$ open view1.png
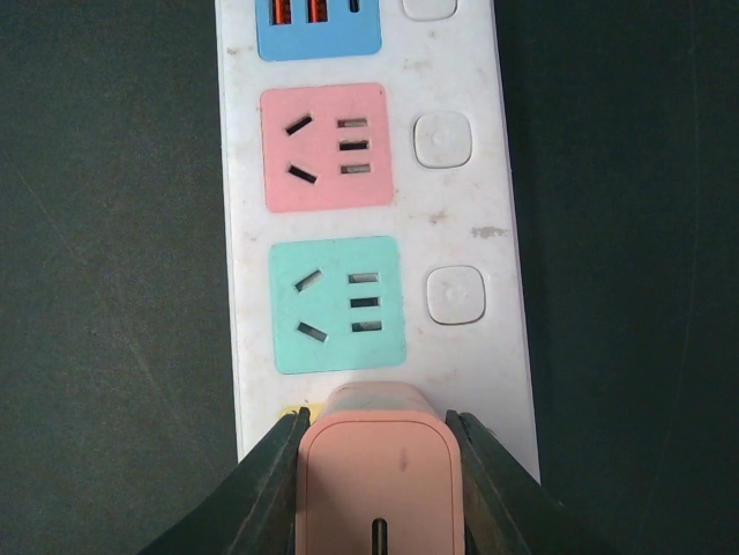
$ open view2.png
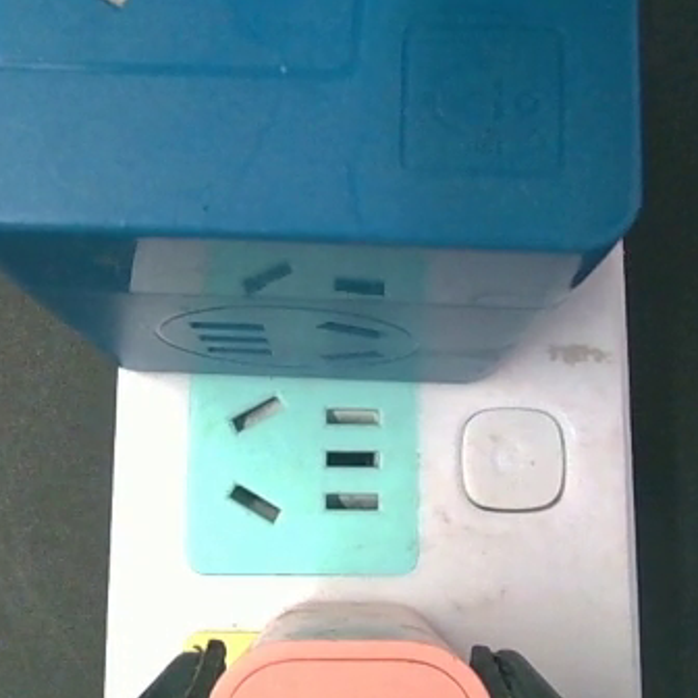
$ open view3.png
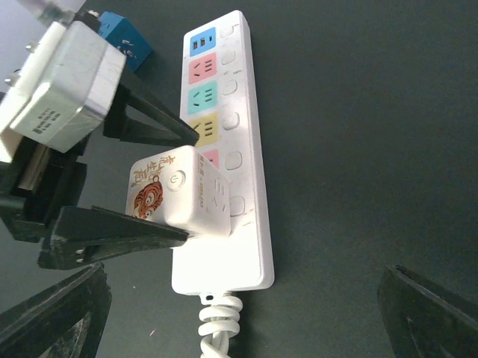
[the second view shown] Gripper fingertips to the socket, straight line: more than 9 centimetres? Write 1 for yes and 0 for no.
0
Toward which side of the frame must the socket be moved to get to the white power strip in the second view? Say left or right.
Right
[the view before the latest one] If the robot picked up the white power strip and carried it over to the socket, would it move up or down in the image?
Up
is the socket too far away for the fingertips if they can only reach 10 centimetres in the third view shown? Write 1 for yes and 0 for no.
1
